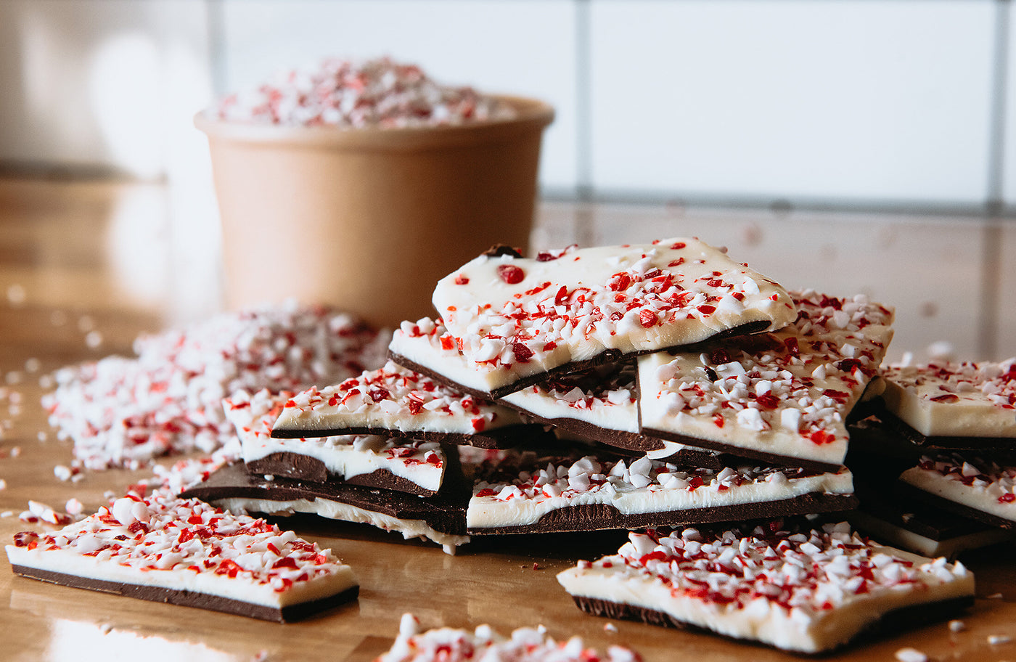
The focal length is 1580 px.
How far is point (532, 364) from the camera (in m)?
0.35
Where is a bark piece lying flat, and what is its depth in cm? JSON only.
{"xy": [637, 494], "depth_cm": 34.1}
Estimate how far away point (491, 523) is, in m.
0.35
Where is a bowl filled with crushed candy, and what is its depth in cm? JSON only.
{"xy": [366, 183], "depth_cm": 50.6}
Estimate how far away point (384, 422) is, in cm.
35.9
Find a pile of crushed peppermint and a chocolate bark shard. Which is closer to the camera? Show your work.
Pile of crushed peppermint: pixel (201, 382), depth: about 47.0 cm
Chocolate bark shard: pixel (768, 583), depth: about 32.2 cm
Compare the depths: 32.2 < 47.0
Closer: chocolate bark shard
